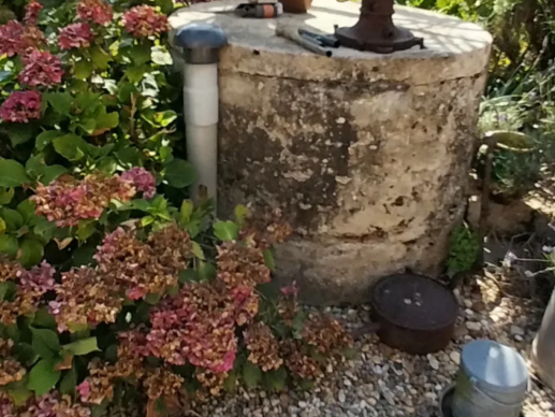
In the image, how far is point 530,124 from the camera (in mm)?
3158

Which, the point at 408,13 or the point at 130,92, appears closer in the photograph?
the point at 130,92

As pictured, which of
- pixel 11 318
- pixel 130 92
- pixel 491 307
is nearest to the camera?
pixel 11 318

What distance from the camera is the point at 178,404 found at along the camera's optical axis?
188 cm

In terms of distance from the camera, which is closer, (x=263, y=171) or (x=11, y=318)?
(x=11, y=318)

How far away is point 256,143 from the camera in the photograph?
2341mm

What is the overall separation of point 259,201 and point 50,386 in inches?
39.8

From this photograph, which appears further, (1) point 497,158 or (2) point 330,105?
(1) point 497,158

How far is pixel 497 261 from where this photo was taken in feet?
9.42

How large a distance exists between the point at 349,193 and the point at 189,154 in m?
0.61

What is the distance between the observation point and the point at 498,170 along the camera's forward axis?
2.99 metres

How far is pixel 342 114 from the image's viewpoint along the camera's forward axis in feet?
7.29

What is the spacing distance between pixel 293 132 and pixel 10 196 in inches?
38.3

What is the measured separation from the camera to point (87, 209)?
1.68 metres

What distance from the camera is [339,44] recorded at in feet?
7.42

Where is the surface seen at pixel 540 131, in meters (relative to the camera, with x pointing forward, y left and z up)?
(3.00, -1.24, 0.37)

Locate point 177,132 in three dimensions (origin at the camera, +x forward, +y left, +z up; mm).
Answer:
(2416, 382, 294)

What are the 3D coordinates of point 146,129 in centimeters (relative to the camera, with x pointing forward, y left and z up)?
(227, 47, 29)

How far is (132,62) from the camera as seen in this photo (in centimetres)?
209

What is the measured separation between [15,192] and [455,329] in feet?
5.37

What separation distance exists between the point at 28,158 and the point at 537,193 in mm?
2200

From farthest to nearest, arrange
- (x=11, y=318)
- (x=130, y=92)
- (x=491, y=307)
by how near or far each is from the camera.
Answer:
(x=491, y=307)
(x=130, y=92)
(x=11, y=318)

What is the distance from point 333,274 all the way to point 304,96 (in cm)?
71
